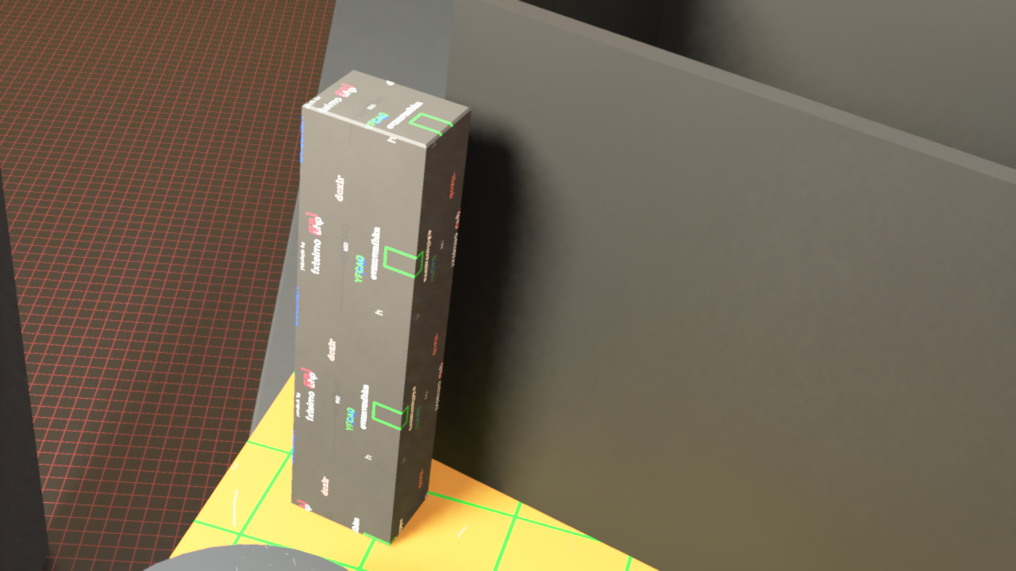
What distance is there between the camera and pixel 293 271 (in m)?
0.686

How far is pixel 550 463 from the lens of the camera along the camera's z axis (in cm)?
54.5

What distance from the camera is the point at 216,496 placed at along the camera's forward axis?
0.547 metres

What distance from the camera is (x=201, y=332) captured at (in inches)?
80.50

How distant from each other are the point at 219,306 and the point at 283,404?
1.549 m

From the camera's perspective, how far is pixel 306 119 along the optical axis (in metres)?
0.441

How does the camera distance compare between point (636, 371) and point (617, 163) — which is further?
point (636, 371)

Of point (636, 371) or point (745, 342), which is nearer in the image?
point (745, 342)

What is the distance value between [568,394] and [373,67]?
43.3 cm

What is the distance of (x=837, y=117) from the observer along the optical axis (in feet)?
1.354

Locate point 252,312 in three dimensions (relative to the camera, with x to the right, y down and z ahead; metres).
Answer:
(-0.415, 0.043, 2.103)

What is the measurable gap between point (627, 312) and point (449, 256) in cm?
7.0

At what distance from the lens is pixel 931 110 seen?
0.590 metres

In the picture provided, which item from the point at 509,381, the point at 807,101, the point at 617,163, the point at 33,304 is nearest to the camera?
the point at 807,101

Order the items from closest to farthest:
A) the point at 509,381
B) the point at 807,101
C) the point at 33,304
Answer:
1. the point at 807,101
2. the point at 509,381
3. the point at 33,304

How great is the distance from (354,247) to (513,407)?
4.62 inches

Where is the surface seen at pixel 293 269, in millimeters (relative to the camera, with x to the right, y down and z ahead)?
(-114, -9, 688)

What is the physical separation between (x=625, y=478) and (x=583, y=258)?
10.0 cm

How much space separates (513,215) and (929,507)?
18.4 cm

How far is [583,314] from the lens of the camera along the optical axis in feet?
1.635

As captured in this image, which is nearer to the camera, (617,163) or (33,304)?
(617,163)

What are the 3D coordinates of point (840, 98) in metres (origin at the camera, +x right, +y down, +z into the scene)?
(0.157, -0.088, 0.609)

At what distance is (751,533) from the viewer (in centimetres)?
50.7
